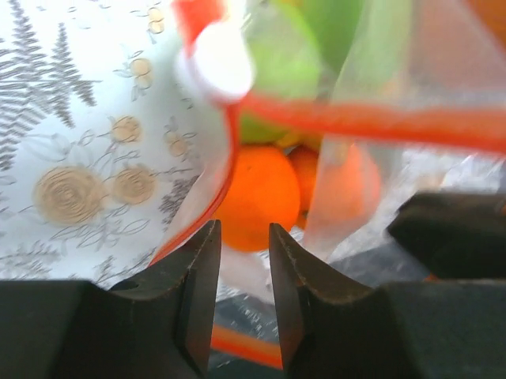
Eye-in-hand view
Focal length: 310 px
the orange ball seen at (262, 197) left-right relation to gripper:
Right
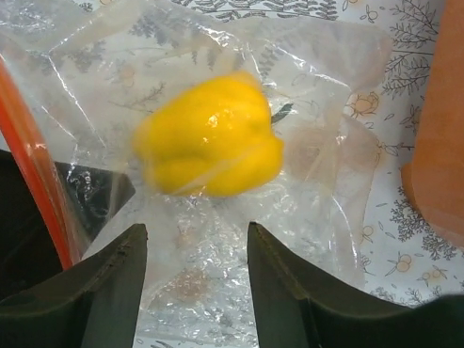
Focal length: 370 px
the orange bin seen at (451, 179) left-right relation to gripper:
Right
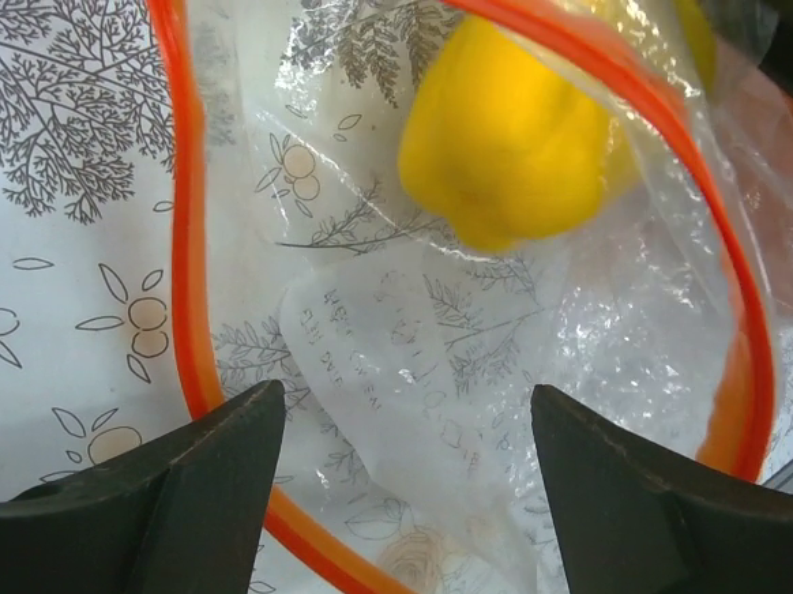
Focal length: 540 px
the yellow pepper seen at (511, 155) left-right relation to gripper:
Right
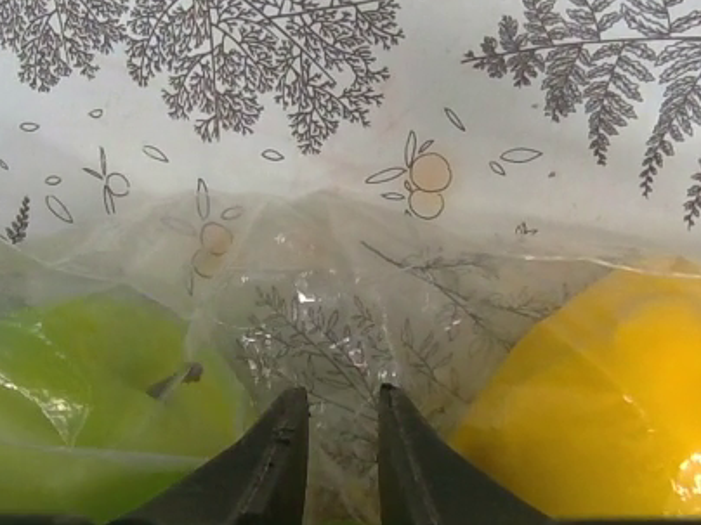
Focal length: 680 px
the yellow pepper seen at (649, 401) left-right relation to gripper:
Right
